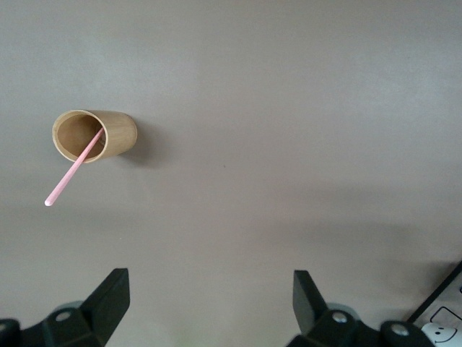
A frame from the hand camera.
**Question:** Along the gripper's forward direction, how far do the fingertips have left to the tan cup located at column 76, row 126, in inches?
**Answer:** 12.0

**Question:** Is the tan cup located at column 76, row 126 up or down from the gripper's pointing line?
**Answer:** up

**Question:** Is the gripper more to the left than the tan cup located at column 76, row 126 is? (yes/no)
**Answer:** no

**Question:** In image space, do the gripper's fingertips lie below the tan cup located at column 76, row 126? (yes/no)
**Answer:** yes

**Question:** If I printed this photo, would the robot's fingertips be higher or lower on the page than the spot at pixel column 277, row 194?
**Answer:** lower

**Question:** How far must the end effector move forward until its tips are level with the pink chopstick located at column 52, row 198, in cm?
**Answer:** 19.2

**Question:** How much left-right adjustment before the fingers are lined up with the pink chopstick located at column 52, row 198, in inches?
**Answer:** 8.5 to the left

